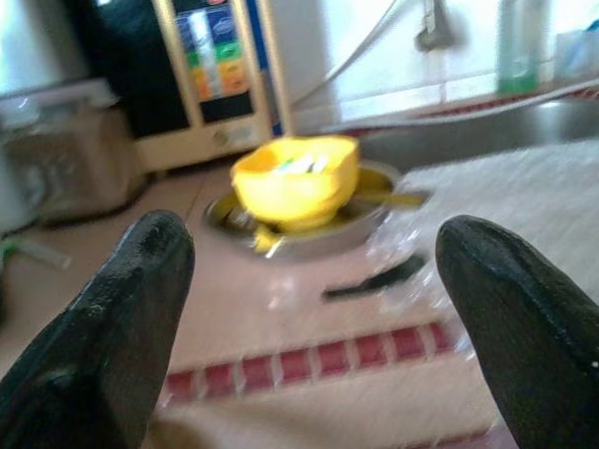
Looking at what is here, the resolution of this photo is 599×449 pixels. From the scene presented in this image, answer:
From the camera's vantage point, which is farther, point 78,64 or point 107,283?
point 78,64

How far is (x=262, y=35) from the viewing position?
0.511 meters

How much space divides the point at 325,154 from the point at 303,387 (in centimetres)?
22.7

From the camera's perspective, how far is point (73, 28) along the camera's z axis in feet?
1.579

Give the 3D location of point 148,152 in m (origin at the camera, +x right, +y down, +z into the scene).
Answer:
(-0.205, -0.098, 0.544)

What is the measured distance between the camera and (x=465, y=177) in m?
0.333

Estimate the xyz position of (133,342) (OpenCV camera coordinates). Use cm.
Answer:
(-2.7, 1.9, 6.6)

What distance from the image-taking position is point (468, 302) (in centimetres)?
9.1

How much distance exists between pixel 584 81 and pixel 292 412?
2.452ft

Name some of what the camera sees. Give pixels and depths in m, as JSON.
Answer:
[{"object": "yellow bowl", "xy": [297, 175], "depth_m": 0.298}]

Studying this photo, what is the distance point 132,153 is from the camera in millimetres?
509

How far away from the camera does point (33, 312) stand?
0.310 metres

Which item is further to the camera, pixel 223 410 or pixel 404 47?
pixel 404 47

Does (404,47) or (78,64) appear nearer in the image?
(78,64)

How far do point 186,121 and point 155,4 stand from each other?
0.140 m

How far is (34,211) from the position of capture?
0.460 m

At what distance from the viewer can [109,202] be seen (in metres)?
0.462

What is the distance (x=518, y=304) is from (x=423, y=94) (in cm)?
72.6
